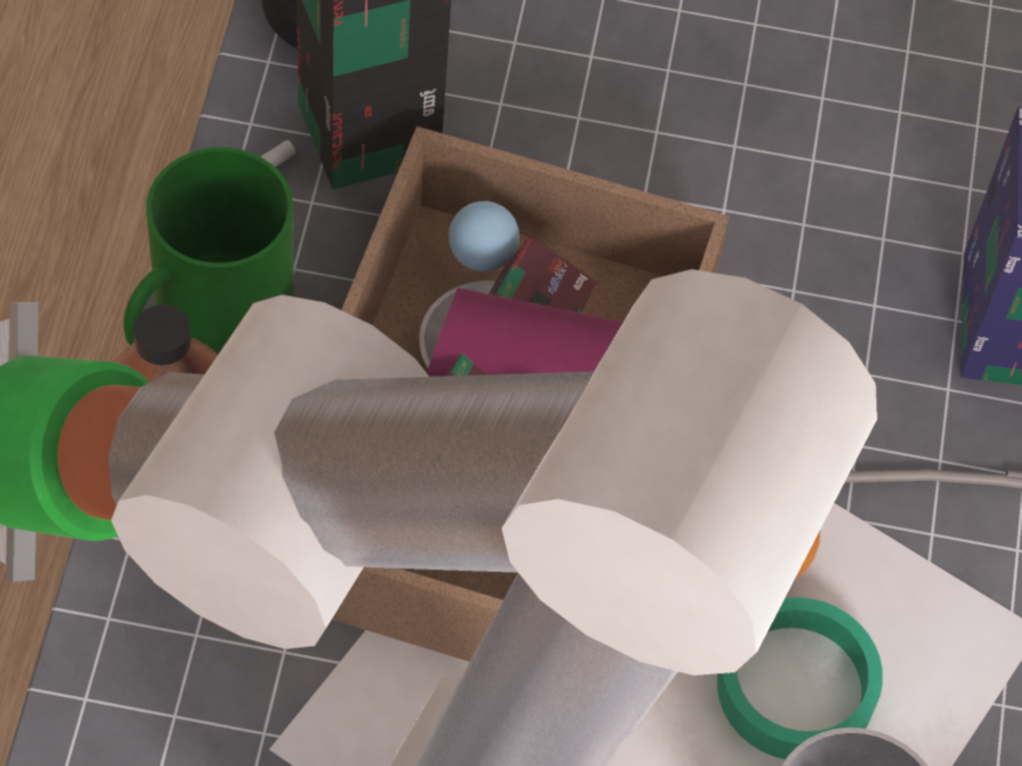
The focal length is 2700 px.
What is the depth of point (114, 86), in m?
2.667
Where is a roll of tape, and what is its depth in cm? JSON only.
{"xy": [835, 631], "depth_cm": 156.7}
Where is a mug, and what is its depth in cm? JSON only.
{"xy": [217, 227], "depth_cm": 166.6}
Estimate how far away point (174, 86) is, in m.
2.672
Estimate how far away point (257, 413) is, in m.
1.121
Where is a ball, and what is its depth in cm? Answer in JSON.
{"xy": [483, 236], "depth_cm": 161.9}
